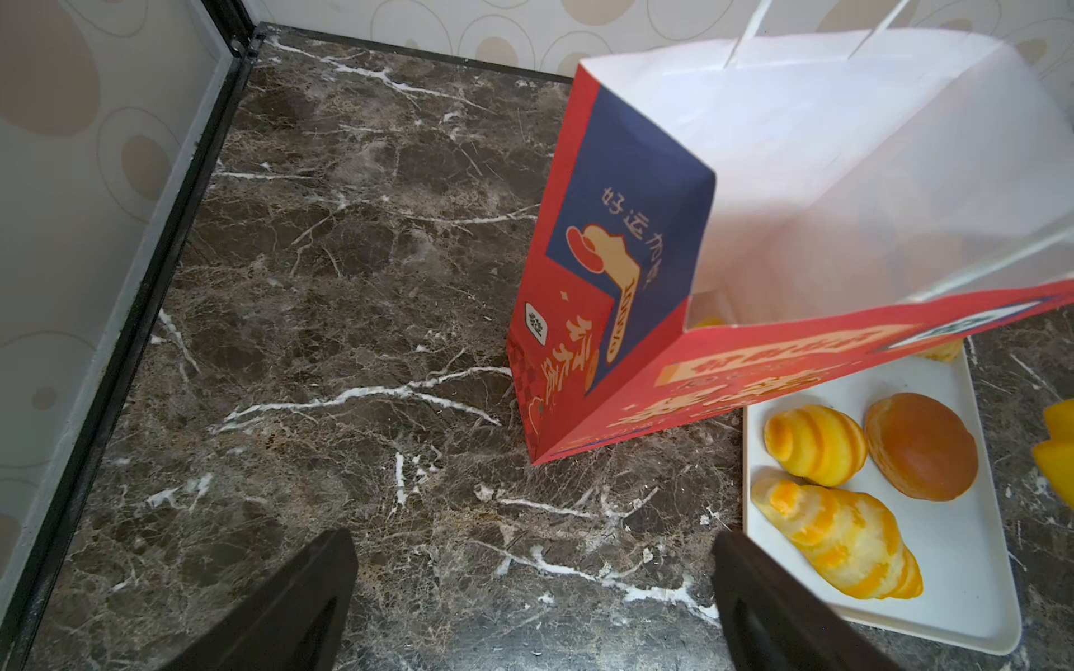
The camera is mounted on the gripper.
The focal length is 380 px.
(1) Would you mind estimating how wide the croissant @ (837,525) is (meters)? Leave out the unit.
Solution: 0.080
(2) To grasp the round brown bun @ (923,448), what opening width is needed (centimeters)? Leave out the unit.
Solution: 8.6
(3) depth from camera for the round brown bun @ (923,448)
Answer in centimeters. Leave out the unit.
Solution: 35.4
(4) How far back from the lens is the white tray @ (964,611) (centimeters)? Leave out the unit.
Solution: 35.3
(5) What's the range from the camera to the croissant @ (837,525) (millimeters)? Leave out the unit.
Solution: 319
